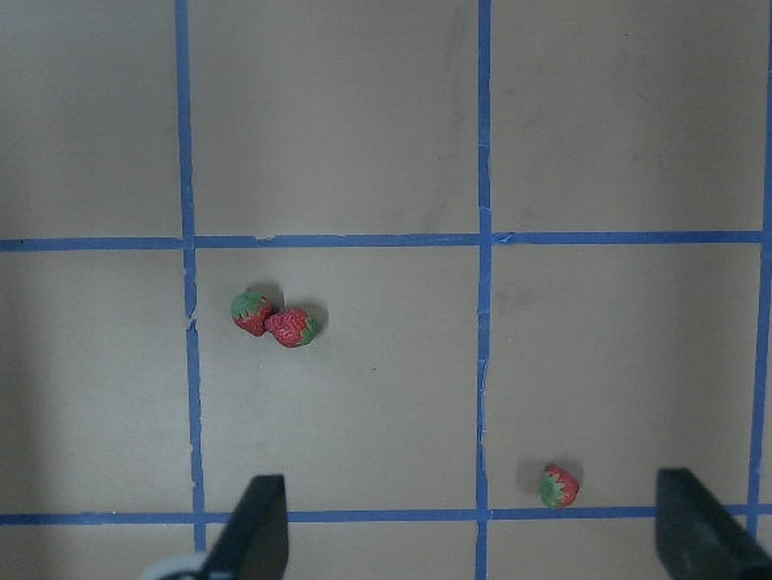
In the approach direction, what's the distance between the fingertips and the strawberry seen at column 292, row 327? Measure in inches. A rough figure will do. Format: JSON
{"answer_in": 12}
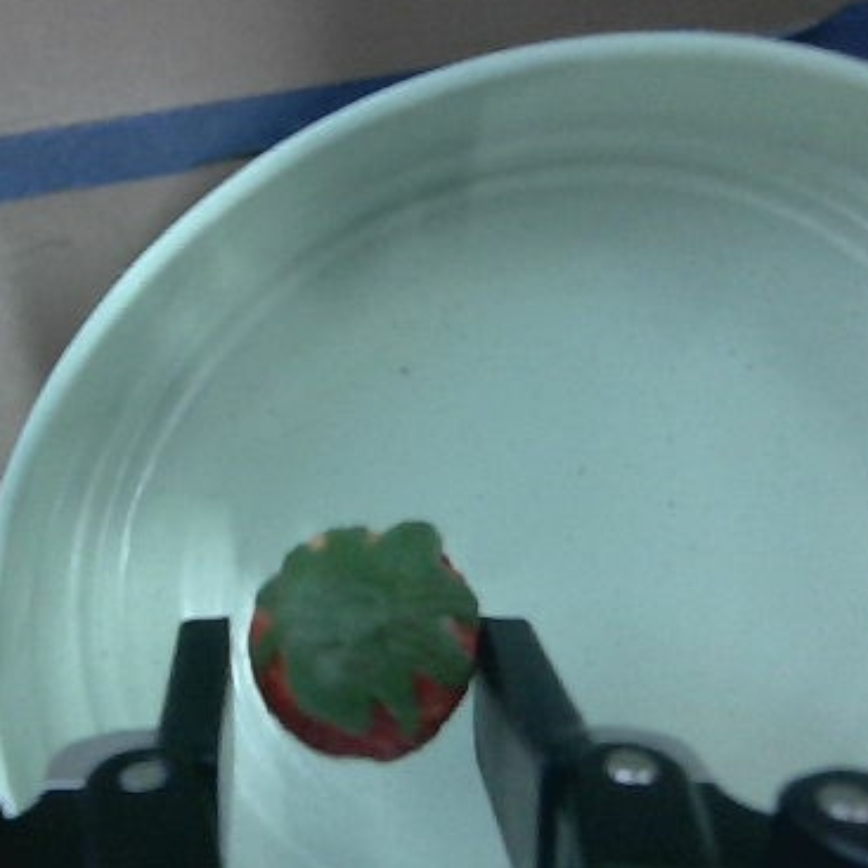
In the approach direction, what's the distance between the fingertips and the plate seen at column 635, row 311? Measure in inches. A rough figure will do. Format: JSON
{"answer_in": 1}
